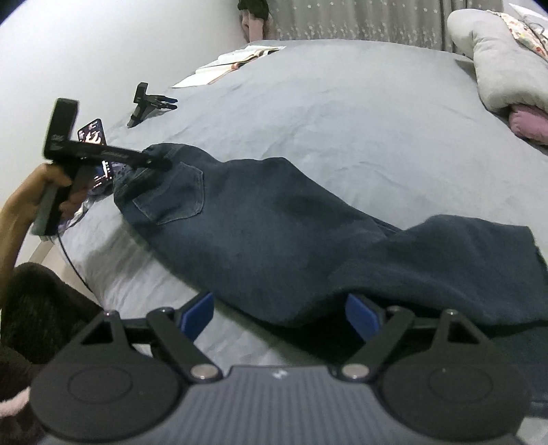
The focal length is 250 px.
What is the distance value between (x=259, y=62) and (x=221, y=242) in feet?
3.595

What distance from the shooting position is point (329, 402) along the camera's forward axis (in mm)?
45

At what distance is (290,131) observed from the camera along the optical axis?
491mm

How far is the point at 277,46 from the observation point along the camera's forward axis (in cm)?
125.7

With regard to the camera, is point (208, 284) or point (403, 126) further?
point (403, 126)

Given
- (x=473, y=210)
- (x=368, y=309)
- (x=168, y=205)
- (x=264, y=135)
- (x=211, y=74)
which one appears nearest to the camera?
(x=368, y=309)

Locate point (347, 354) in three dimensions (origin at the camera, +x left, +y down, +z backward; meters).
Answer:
(-0.058, 0.102, -0.195)

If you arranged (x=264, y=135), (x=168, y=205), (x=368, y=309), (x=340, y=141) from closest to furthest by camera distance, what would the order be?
(x=368, y=309), (x=168, y=205), (x=340, y=141), (x=264, y=135)

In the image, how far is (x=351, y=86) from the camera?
24.17 inches

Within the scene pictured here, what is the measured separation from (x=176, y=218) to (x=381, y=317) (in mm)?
337

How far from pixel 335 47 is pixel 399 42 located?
4.133 ft

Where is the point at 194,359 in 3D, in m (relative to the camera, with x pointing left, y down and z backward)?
(0.023, 0.033, -0.060)

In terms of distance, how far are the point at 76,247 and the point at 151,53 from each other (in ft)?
5.767

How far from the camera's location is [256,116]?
0.572 m

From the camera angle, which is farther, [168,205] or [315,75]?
[315,75]

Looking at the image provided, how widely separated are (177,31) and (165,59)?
28.7cm

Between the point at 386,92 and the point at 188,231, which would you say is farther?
the point at 386,92

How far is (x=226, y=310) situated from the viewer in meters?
0.270

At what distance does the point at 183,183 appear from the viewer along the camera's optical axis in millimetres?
395

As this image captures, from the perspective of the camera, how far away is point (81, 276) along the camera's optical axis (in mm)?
358

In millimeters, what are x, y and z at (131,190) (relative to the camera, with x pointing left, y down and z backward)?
(259, -79, -386)

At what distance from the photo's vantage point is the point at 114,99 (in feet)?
4.226

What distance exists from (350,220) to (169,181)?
11.93 inches
